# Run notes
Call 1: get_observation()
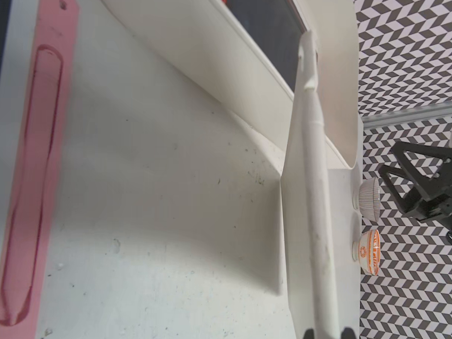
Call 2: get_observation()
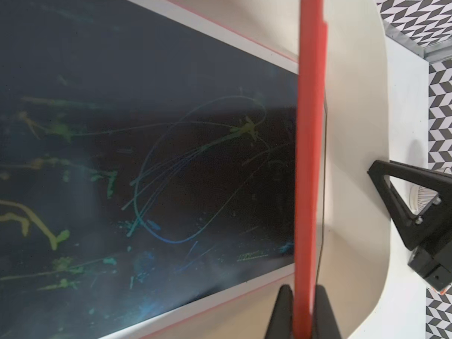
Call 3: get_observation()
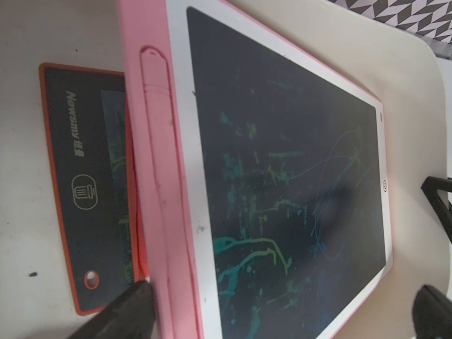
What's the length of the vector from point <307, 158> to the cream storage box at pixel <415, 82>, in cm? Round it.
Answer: Approx. 18 centimetres
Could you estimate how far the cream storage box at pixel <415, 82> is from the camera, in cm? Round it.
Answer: Approx. 24 centimetres
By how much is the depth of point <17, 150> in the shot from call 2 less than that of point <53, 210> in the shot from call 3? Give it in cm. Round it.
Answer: 6 centimetres
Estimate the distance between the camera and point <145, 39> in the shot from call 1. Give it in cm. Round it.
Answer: Approx. 19 centimetres
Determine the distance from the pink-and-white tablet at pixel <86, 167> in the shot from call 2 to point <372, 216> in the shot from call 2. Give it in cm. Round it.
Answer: Approx. 24 centimetres
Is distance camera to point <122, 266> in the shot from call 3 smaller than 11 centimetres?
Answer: No
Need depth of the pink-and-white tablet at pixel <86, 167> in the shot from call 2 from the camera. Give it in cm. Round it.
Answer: Approx. 14 centimetres
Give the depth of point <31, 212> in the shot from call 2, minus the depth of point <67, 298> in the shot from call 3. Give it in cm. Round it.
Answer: -5 centimetres
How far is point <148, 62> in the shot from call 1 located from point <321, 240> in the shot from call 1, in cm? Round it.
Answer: Approx. 17 centimetres
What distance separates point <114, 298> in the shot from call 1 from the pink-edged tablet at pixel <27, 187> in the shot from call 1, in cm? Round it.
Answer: Approx. 8 centimetres
